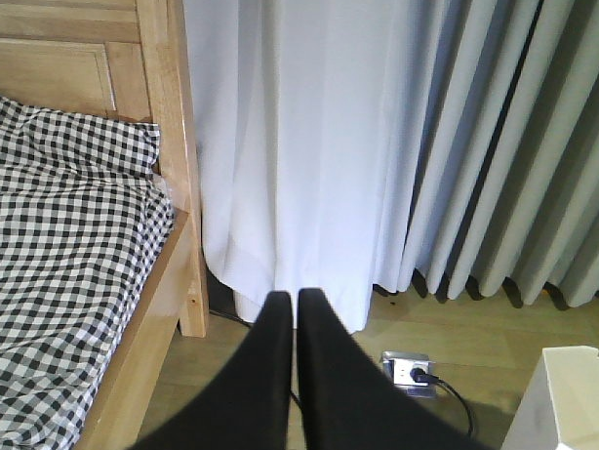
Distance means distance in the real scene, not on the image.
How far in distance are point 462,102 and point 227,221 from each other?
58.0 cm

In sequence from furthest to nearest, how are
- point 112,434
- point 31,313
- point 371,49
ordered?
point 371,49 > point 112,434 > point 31,313

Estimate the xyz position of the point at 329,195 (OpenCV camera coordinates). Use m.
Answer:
(0.066, -0.065, 1.065)

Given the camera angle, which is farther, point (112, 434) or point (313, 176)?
point (313, 176)

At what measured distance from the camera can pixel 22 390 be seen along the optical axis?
533mm

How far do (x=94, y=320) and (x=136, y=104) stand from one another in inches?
17.15

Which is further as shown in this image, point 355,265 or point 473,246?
point 473,246

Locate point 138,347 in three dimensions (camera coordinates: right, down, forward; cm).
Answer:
(-25.1, 18.9, 76.3)

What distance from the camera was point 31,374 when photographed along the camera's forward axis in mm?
557

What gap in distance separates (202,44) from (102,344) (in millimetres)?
597

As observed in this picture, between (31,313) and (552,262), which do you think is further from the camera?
(552,262)

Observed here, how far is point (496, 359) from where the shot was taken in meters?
1.283

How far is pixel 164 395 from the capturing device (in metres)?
1.141

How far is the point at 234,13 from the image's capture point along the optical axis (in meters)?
0.916

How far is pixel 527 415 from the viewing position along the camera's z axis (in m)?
0.703

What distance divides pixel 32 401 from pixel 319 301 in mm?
531

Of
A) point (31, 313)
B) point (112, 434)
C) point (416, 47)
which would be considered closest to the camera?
point (31, 313)

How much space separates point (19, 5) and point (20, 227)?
377mm

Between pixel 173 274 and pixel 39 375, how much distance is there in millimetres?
385

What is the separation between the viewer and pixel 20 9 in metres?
0.800

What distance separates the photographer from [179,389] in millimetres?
1156

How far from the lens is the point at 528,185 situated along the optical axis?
117.9cm

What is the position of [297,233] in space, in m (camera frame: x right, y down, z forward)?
(-0.005, 0.020, 1.083)
